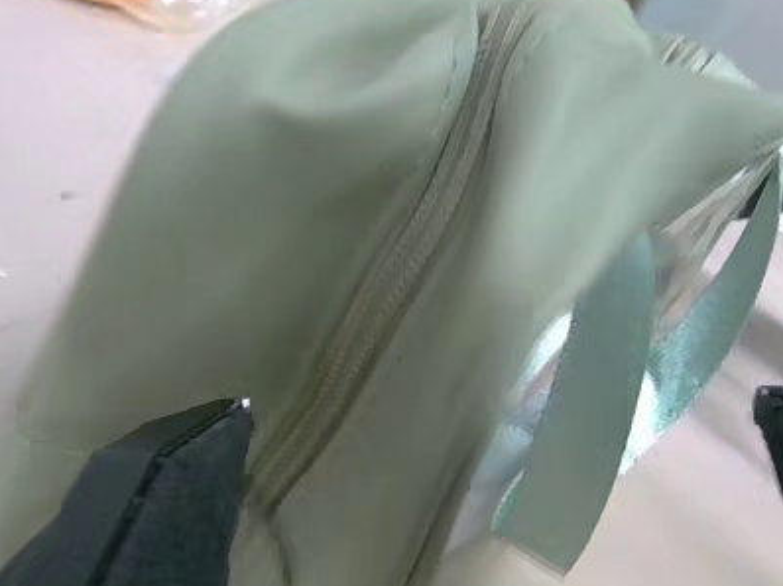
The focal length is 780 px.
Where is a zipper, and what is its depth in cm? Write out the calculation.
Location: (374, 309)
Edges: (265, 511), (530, 4)
Size in pixels = sqrt((530 - 265)**2 + (511 - 4)**2) = 572 px
Actual size ~ 9.4 cm
Depth = focal length * actual size / size in pixels = 780 * 9.4 / 572 = 12.8 cm
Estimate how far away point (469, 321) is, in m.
0.11
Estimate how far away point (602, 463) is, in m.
0.14
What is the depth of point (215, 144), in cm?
11.3
